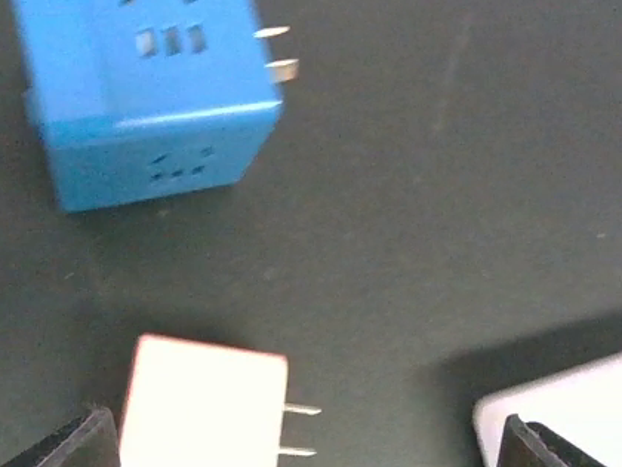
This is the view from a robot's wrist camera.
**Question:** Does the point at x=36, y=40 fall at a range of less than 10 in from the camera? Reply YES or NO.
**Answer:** YES

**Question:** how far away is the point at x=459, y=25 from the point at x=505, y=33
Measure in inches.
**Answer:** 1.0

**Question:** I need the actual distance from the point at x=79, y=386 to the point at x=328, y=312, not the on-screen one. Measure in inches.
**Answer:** 3.3

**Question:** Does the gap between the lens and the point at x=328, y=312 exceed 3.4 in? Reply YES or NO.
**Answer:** YES

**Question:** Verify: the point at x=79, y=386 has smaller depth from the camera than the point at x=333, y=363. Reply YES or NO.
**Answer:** YES

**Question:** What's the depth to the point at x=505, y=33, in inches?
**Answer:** 10.6

